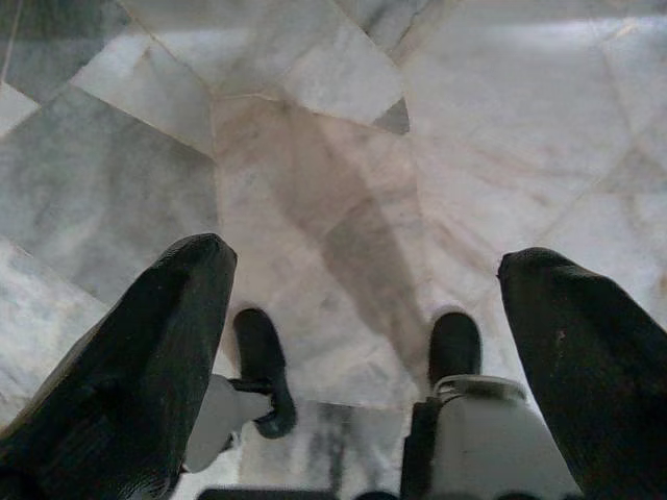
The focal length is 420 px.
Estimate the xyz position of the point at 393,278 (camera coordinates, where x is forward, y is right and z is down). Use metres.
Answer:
(0.620, 0.086, 0.045)

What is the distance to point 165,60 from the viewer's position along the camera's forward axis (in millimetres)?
710

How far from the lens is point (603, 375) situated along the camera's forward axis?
64 millimetres

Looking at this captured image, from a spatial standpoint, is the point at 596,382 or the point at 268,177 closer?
the point at 596,382

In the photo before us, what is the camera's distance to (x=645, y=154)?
0.570 meters

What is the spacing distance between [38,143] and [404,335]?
0.726 meters

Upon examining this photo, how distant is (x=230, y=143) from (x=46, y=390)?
2.161ft

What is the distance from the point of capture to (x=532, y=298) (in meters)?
0.087

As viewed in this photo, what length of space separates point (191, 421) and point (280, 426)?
562mm

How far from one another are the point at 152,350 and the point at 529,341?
0.237 ft

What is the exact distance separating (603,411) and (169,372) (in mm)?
67

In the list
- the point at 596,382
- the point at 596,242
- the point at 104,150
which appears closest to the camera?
the point at 596,382

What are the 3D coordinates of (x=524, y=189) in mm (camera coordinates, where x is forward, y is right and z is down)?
(594, 267, -82)

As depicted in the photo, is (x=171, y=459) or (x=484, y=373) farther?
(x=484, y=373)

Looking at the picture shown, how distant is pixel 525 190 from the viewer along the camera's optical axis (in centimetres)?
59.4

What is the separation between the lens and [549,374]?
79 millimetres

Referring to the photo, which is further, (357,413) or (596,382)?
(357,413)

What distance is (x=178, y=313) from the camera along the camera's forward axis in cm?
6.9

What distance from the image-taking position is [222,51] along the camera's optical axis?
68.8 cm

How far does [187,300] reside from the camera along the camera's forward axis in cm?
7.2

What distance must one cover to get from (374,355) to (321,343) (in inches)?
3.19

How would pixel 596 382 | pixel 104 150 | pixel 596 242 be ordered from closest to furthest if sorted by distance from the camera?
1. pixel 596 382
2. pixel 596 242
3. pixel 104 150

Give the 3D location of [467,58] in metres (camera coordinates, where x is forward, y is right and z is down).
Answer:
(0.612, 0.192, -0.273)
